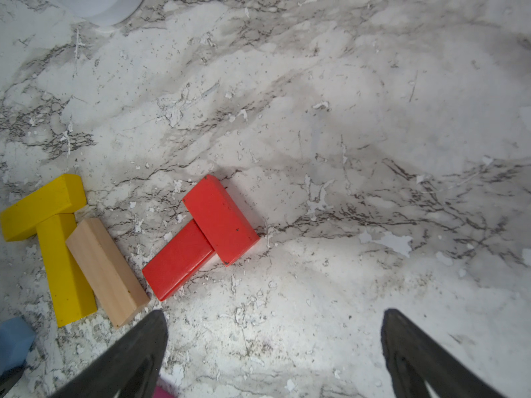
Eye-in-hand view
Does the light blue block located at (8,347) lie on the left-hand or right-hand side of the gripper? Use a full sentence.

To line up with the light blue block located at (8,347), the gripper must shift left.

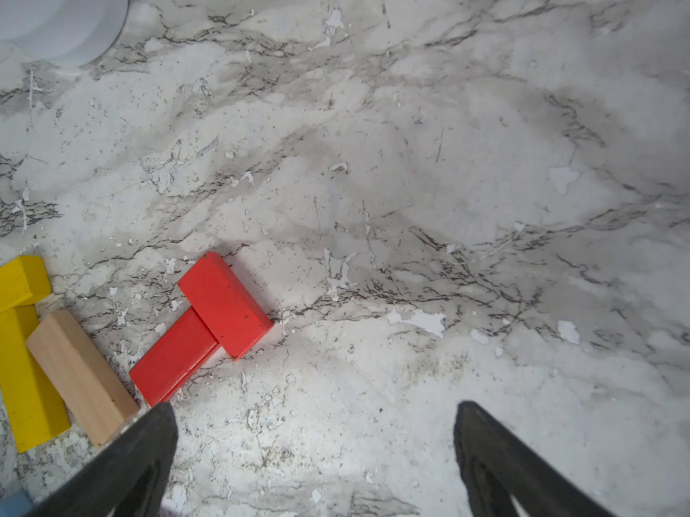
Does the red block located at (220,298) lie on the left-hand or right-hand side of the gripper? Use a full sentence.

To line up with the red block located at (220,298), the gripper must shift left.

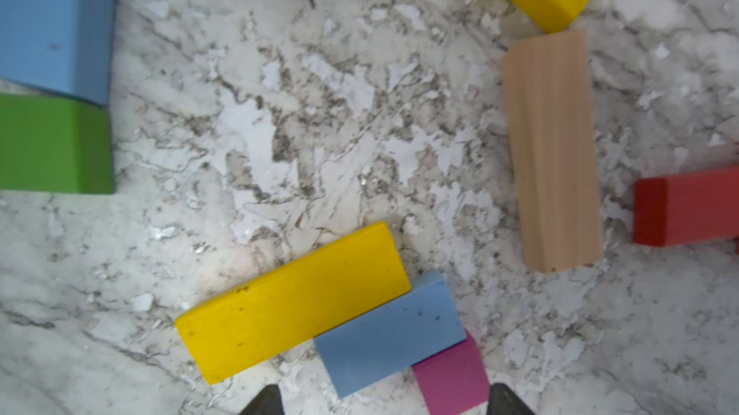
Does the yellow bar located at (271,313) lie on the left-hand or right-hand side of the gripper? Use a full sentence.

To line up with the yellow bar located at (271,313), the gripper must shift left.

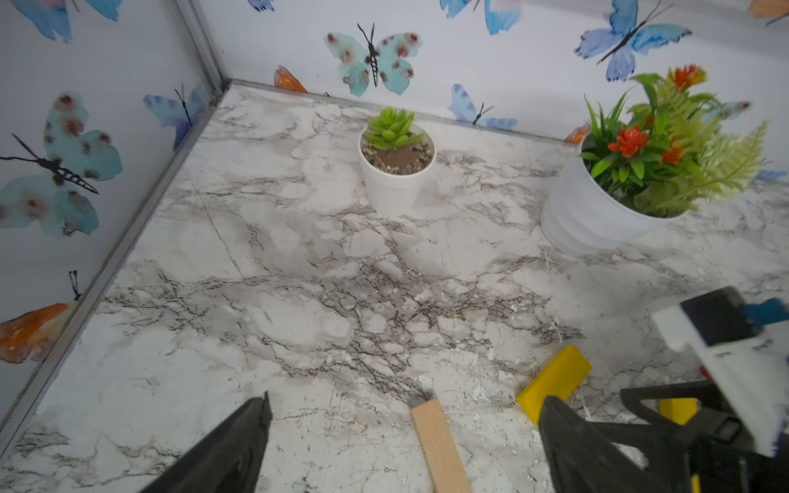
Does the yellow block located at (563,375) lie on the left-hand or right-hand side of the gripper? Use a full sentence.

To line up with the yellow block located at (563,375), the gripper must shift right.

